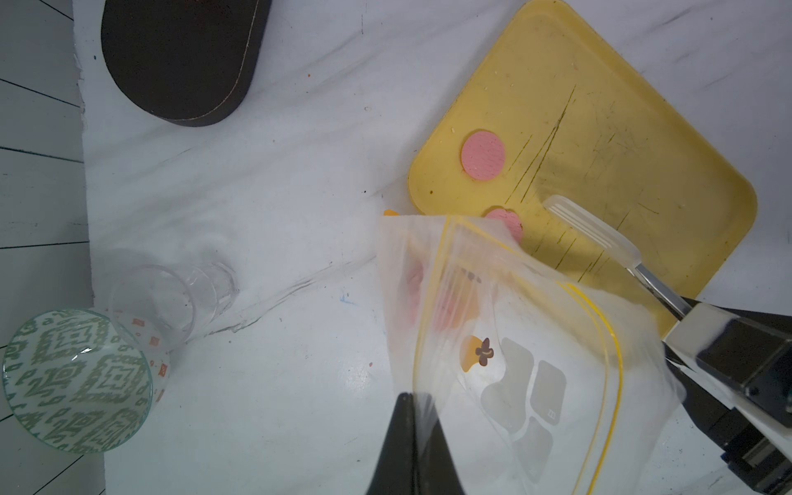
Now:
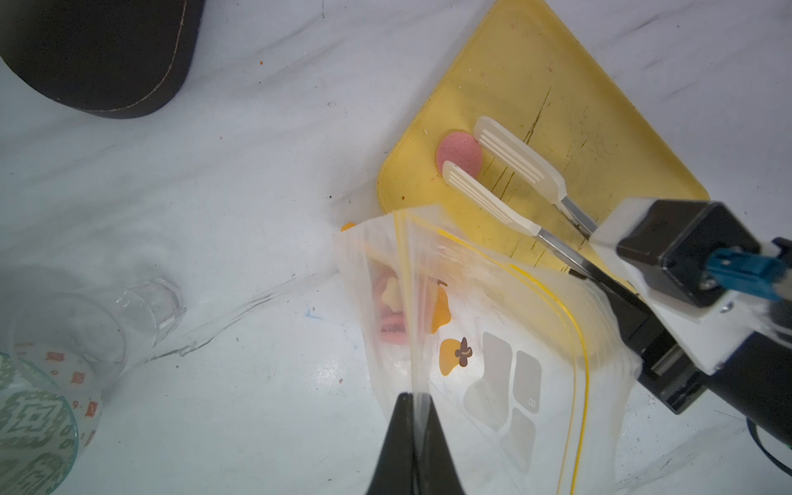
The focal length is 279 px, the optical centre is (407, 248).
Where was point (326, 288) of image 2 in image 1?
[359, 275]
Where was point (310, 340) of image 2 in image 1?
[344, 324]
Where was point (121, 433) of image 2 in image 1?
[182, 398]
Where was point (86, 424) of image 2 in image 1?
[158, 382]
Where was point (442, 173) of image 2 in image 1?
[468, 169]
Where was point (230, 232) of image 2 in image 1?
[278, 223]
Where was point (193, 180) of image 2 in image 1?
[250, 177]
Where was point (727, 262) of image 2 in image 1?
moved
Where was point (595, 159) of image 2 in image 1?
[624, 154]
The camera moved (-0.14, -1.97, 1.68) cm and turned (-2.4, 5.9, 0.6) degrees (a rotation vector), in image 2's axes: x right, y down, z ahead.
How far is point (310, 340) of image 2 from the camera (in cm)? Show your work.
Match in image 1: (344, 324)
Lens distortion: small
Without the rotation = (344, 324) rotated by (2.4, -5.9, -0.6) degrees = (315, 314)
Shift in y = 314 - 340 = -26 px
Pixels from centre = 314 - 248 = 66 px
Depth = (focal length · move down - pixels from centre · move ahead) / shift = (279 · (-1.97) - 66 · 1.68) / (-26) = (-549.63 - 110.88) / (-26) = -660.51 / (-26) = 25.4 cm
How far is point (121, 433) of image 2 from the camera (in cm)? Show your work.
Match in image 1: (182, 398)
Lens distortion: small, but non-square pixels can throw off triangulation
Depth ≈ 24.7 cm
